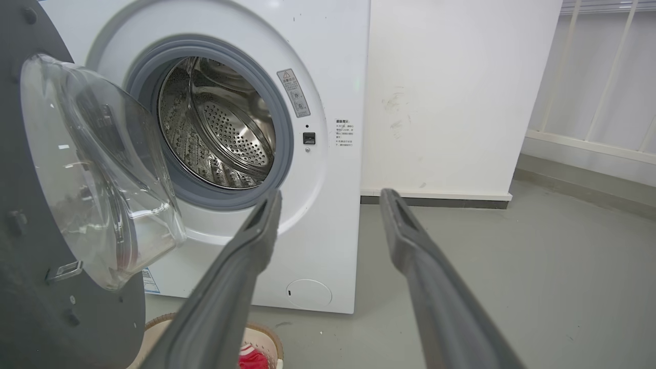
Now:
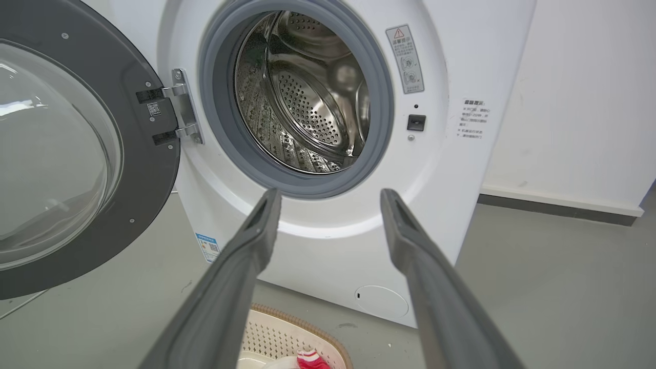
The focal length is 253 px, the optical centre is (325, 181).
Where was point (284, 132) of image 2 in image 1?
[212, 157]
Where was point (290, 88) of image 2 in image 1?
[216, 117]
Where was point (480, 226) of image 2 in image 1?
hidden
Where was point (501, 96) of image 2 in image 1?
[358, 116]
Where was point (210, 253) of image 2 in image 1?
[142, 280]
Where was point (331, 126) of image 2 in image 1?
[257, 148]
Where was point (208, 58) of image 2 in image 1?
[132, 93]
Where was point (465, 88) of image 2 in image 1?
[335, 111]
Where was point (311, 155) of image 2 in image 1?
[241, 176]
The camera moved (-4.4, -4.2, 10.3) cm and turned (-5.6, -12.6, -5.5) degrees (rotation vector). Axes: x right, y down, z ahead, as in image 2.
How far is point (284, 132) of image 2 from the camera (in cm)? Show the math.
Match in image 1: (212, 157)
Lens distortion: small
With the camera's turn undone = (212, 157) rotated by (5.6, 12.6, 5.5) degrees = (276, 127)
Parallax in x = 276 − 284 = -8 px, too small to triangulate
Estimated depth ≈ 75.1 cm
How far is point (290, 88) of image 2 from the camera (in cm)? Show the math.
Match in image 1: (216, 117)
Lens distortion: small
With the camera's turn undone = (216, 117) rotated by (5.6, 12.6, 5.5) degrees = (282, 88)
Parallax in x = 282 − 290 = -8 px, too small to triangulate
Estimated depth ≈ 77.1 cm
